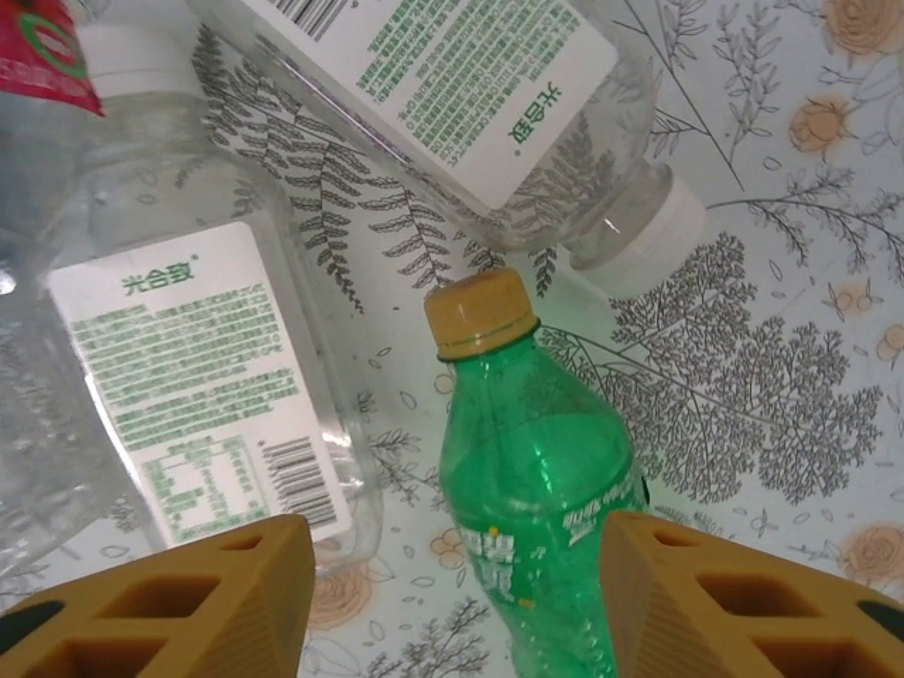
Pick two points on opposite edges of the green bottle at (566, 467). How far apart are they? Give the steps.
Actual size ~ 5.6 cm
Edges: (451, 509), (630, 444)
Size in pixels = sqrt((630 - 451)**2 + (509 - 444)**2) = 190 px
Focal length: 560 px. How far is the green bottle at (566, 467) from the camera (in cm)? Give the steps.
Depth = focal length * actual size / size in pixels = 560 * 5.6 / 190 = 16.5 cm
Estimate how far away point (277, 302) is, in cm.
14.6
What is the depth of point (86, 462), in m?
0.17
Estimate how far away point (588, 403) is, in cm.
16.4
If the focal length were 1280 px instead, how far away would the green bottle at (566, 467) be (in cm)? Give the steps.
Depth = focal length * actual size / size in pixels = 1280 * 5.6 / 190 = 37.7 cm
